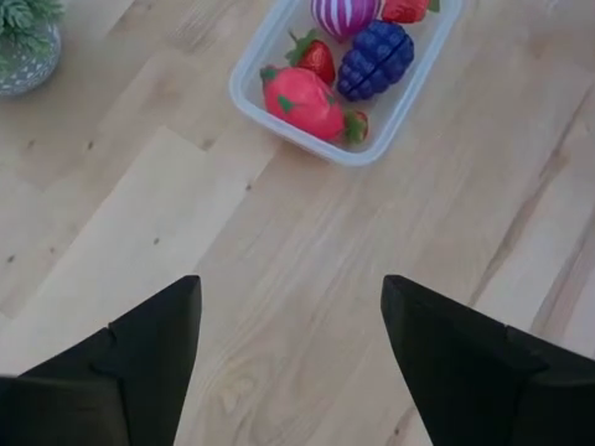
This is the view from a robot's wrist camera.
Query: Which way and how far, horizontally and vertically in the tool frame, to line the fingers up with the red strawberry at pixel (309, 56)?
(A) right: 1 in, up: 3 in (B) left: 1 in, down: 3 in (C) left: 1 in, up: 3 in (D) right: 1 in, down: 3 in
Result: A
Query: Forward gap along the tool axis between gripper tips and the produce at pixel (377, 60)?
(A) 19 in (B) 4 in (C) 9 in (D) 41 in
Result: C
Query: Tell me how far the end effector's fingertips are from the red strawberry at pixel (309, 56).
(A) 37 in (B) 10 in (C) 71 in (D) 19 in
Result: B
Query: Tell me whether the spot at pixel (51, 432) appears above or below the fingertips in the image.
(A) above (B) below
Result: B
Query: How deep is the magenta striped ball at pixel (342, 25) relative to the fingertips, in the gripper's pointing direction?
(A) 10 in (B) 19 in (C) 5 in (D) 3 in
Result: A
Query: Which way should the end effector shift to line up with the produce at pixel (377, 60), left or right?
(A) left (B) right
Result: B
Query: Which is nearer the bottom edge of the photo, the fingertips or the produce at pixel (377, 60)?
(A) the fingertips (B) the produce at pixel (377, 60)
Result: A
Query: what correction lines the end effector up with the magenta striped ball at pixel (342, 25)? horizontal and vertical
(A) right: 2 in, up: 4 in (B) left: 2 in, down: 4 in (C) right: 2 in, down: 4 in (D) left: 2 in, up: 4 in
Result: A
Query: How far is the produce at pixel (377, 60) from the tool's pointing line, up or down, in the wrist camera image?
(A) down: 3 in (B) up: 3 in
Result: B
